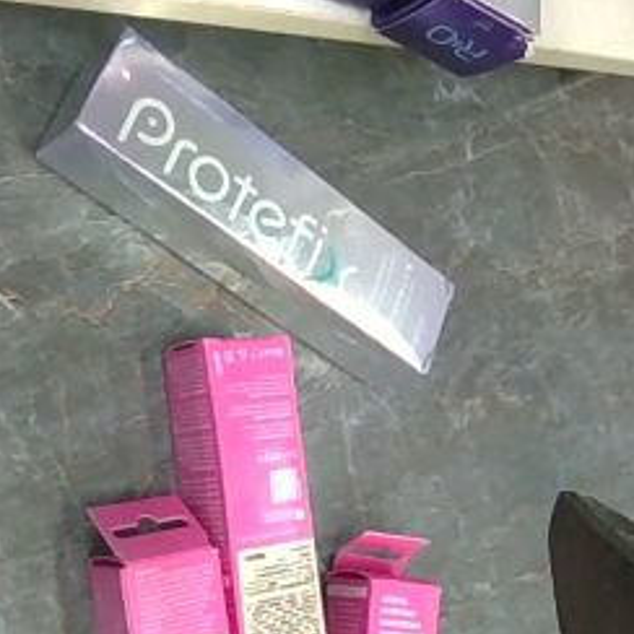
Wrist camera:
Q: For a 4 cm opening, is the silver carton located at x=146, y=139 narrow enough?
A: No.
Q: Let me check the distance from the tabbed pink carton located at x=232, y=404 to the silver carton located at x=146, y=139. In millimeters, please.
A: 95 mm.
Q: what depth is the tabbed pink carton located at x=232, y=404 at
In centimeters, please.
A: 35.7 cm.
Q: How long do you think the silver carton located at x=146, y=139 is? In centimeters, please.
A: 17.1 cm.
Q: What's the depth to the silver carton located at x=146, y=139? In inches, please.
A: 13.5 in.
